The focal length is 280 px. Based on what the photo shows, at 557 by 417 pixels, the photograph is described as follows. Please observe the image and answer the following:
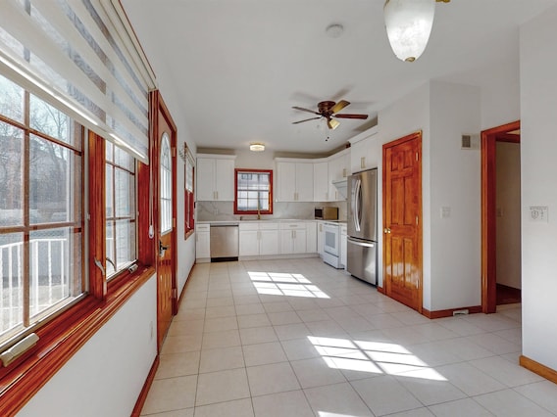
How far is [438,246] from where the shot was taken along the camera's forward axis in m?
3.03

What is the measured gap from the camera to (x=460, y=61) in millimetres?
2616

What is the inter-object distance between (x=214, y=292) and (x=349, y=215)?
98.1 inches

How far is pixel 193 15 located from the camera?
6.73 ft

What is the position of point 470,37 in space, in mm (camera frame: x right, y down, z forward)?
(1598, -1426, 2252)

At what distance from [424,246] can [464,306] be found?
2.78ft

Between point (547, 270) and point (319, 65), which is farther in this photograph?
point (319, 65)

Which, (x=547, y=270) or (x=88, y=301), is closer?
(x=88, y=301)

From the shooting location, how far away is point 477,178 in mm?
3125

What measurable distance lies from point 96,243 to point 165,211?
1.56m

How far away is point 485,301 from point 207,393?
123 inches

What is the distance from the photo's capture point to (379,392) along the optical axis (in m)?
1.82

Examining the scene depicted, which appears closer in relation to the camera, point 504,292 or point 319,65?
point 319,65

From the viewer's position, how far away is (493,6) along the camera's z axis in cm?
191

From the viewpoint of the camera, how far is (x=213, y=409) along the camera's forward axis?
5.56ft

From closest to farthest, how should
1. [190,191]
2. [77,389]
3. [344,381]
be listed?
[77,389], [344,381], [190,191]

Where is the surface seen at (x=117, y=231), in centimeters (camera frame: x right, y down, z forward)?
(-98, 14, 173)

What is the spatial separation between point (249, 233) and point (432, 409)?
15.7 ft

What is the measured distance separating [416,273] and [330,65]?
2.49 metres

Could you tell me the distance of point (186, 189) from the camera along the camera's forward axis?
14.7ft

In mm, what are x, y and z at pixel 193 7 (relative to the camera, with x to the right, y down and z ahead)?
(-594, -1419, 1974)

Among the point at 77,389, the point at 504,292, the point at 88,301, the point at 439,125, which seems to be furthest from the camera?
the point at 504,292

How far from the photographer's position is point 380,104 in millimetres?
3701
